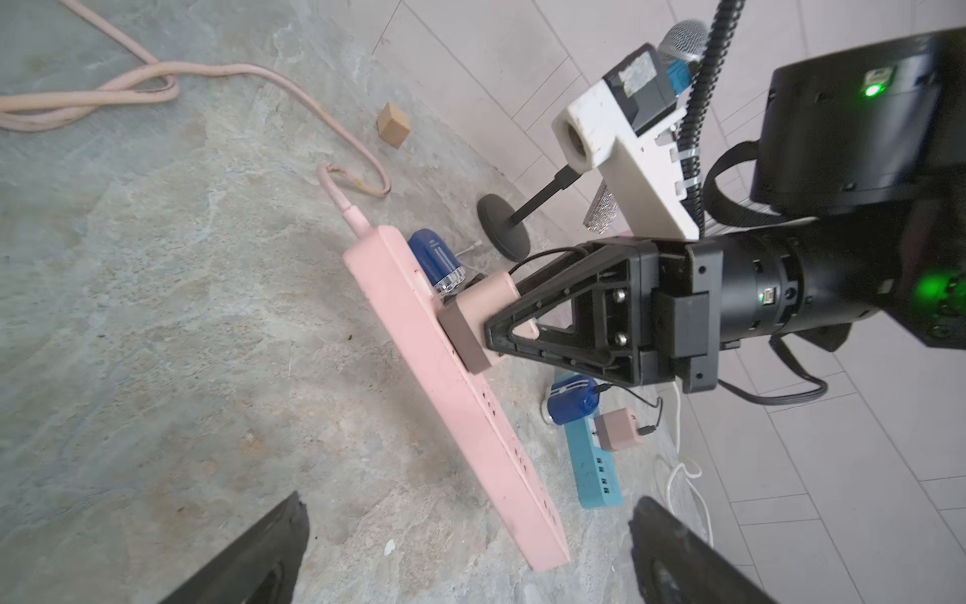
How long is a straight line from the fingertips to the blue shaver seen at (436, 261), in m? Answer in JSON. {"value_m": 0.272}
